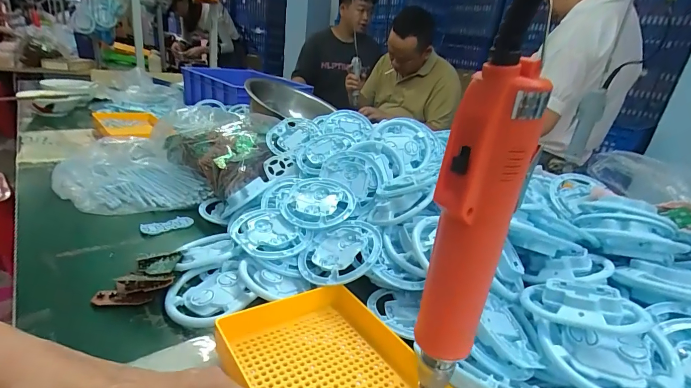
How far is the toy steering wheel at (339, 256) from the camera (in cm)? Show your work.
Endpoints: (299, 272), (381, 237)
Real size ≈ 11.0 cm
Size in the image = √((381 - 299)² + (272 - 237)²) = 89 px
Focal length ≈ 360 px
Depth = focal length × real size / size in the image = 360 × 11.0 / 89 = 44.5 cm
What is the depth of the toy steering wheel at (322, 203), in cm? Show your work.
Endpoints: (280, 203), (355, 203)
Real size ≈ 10.8 cm
Size in the image = 355 - 280 = 75 px
Depth = focal length × real size / size in the image = 360 × 10.8 / 75 = 51.8 cm
